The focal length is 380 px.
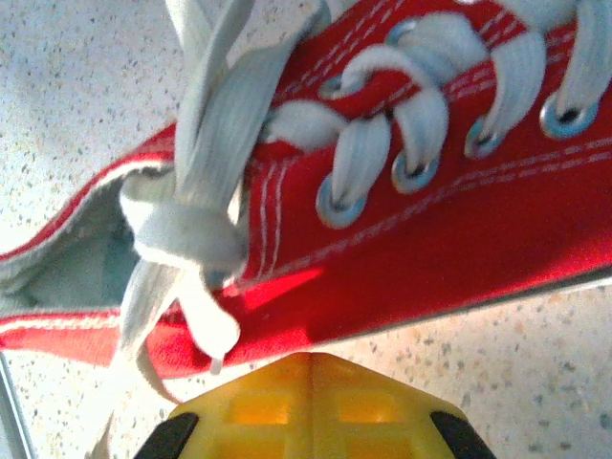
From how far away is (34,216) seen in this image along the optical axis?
198 millimetres

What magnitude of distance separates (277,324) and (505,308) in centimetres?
6.5

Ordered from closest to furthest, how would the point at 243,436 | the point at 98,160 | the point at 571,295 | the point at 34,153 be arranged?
the point at 243,436
the point at 571,295
the point at 98,160
the point at 34,153

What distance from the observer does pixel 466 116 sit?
6.3 centimetres

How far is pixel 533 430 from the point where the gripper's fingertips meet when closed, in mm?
62

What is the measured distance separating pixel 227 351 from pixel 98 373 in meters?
0.12

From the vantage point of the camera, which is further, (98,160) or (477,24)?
(98,160)

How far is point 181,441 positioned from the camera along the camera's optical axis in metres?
0.06

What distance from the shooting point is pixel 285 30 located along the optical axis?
0.449ft

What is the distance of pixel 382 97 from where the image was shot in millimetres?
62

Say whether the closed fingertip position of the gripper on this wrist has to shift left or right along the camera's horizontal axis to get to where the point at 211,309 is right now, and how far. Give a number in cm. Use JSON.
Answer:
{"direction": "left", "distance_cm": 2.0}

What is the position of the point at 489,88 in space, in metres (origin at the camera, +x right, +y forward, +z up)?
(0.030, 0.061, 0.024)

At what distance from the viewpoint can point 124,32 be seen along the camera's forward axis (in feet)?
0.57

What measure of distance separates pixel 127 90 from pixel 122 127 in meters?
0.02

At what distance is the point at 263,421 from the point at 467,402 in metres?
0.07

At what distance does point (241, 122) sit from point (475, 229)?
5.0 cm

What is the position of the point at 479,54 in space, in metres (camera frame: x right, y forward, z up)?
(0.029, 0.062, 0.030)

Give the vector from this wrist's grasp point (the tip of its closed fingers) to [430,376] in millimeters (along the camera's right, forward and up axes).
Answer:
(35, 18, -8)

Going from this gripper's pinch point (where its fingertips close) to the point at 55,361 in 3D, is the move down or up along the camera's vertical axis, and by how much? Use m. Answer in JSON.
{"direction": "down", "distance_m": 0.030}

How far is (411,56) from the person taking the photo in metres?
0.06

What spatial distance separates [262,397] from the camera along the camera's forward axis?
7.1cm

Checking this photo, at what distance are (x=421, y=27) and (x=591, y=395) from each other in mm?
98

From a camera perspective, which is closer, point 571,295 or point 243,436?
point 243,436

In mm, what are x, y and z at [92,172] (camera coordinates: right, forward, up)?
(-104, 179, 29)

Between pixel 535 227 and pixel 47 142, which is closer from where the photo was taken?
pixel 535 227

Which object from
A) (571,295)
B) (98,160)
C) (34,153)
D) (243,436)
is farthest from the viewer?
(34,153)

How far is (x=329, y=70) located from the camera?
72 millimetres
